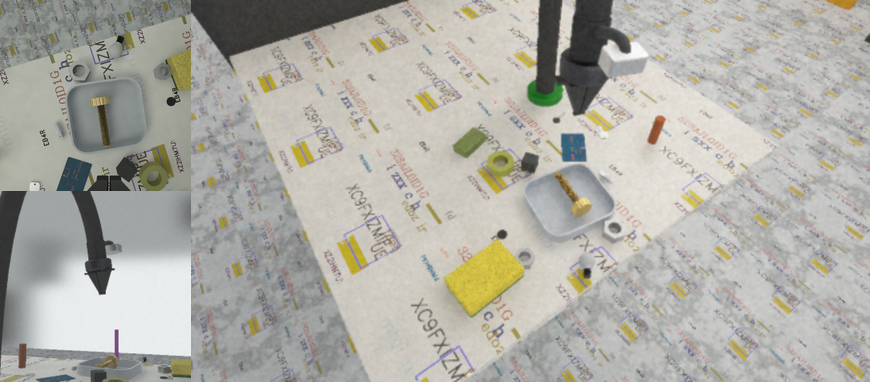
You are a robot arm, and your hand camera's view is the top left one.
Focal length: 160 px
Input: How far away is the tray from the hand's fingertips?
Output: Looks like 0.213 m.
Input: Compared with the jaws, is the nut at [76, 65] on the left or the right?
Output: Easy: left.
Input: From fingertips to the roll of tape, what's the distance?
Output: Estimated at 0.263 m.
Input: Please estimate the fingertips' distance from the card.
Output: 0.244 m.
